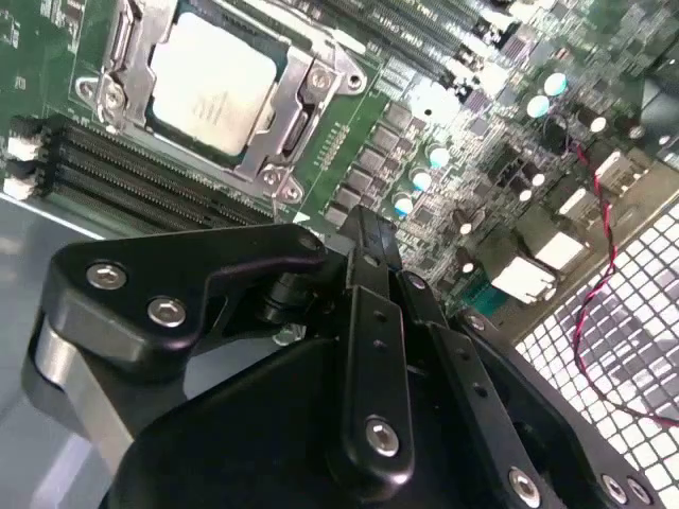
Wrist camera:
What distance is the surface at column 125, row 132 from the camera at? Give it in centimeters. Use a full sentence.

Relative to the camera, the surface at column 125, row 132 sits at a depth of 18.0 cm.

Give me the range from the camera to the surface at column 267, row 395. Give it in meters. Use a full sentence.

Seen from the camera, the surface at column 267, row 395 lies at a depth of 0.071 m.

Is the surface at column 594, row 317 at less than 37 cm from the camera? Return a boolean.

True

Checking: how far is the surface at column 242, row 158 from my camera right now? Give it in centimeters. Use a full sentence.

The range from the camera to the surface at column 242, row 158 is 18.1 cm.

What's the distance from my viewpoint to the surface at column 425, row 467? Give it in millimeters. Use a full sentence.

Relative to the camera, the surface at column 425, row 467 sits at a depth of 71 mm.

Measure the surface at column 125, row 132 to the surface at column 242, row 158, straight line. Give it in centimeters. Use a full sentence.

Going straight from the surface at column 125, row 132 to the surface at column 242, row 158 covers 5.2 cm.

